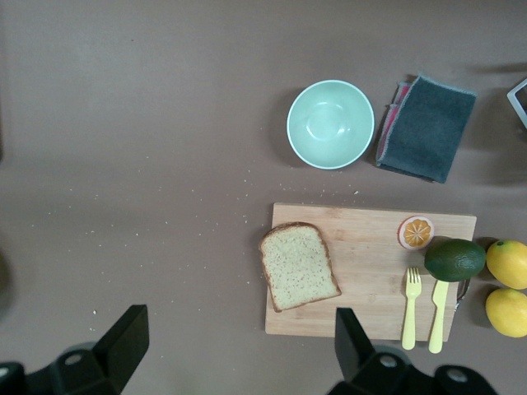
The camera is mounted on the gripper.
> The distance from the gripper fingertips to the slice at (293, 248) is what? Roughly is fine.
343 mm
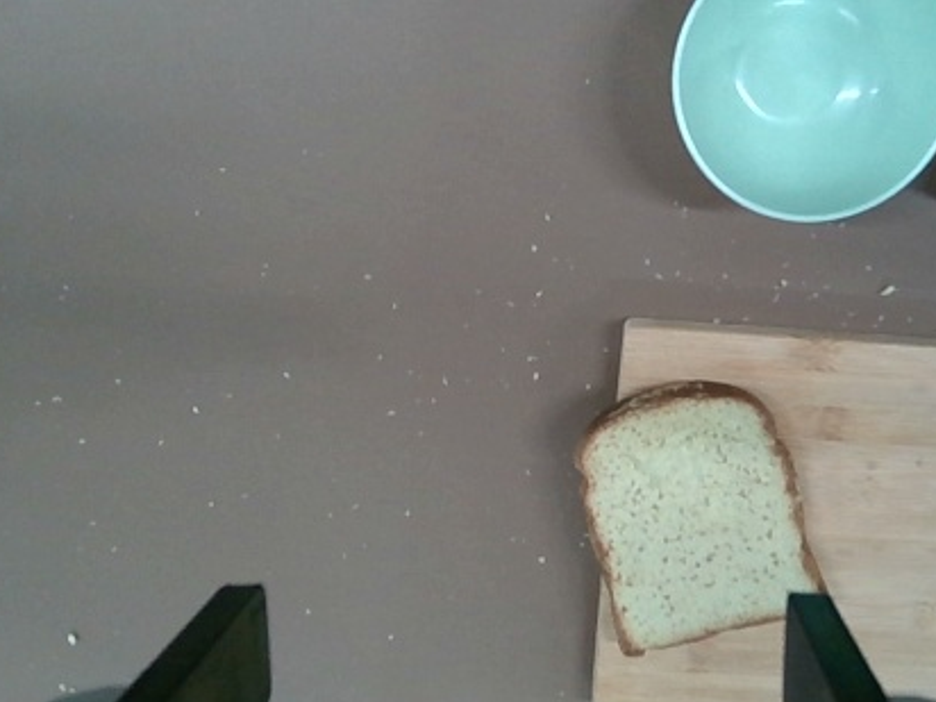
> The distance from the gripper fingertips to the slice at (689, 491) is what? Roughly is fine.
287 mm
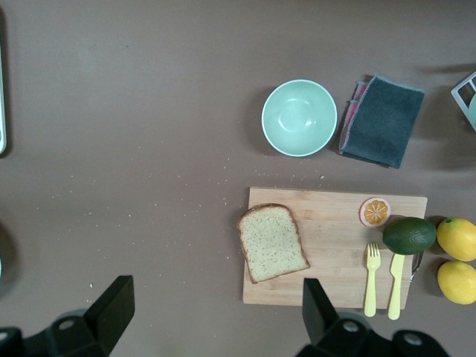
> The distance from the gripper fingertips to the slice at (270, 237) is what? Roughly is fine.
365 mm
